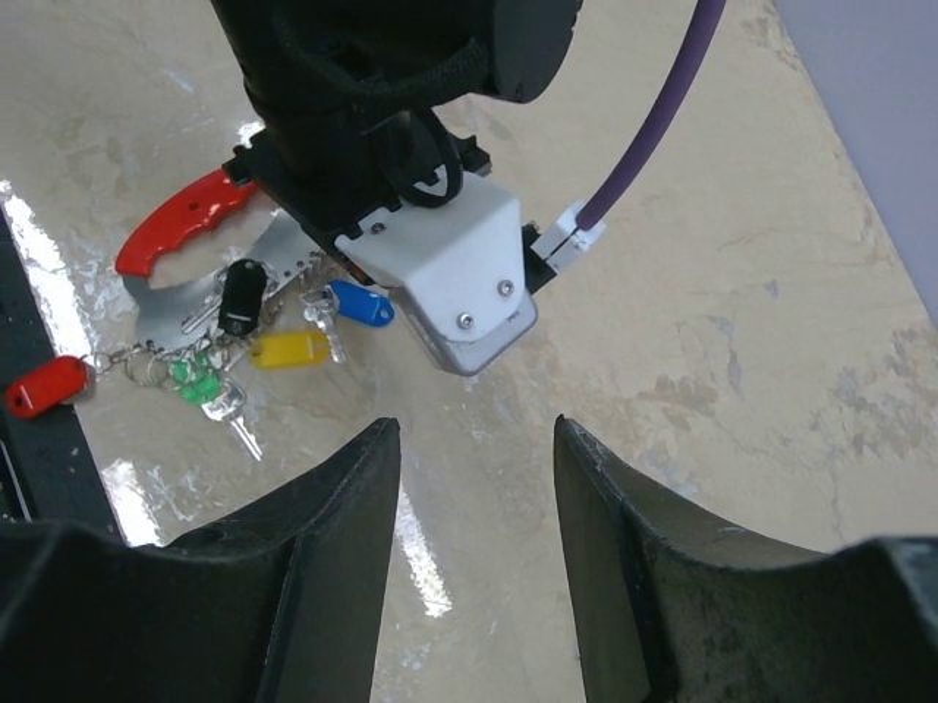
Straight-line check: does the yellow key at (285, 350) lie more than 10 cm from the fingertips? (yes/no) Yes
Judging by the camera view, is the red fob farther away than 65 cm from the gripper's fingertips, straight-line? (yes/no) No
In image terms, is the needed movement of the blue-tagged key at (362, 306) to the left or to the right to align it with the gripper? Right
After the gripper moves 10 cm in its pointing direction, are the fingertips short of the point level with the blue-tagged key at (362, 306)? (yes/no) Yes
